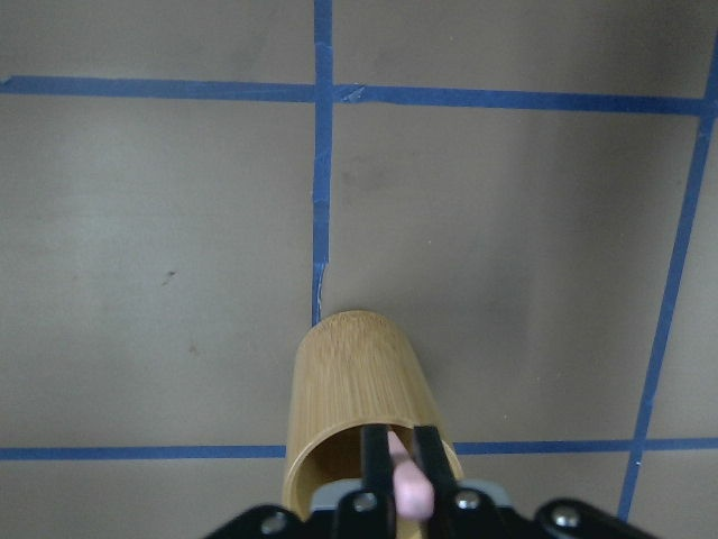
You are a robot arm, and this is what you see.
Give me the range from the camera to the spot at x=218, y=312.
33.6 centimeters.
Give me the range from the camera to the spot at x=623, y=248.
34.1 centimeters.
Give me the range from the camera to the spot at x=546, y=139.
31.7 centimeters.
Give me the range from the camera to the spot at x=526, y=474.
38.8 centimeters.
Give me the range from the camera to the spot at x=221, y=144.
30.6 centimeters.
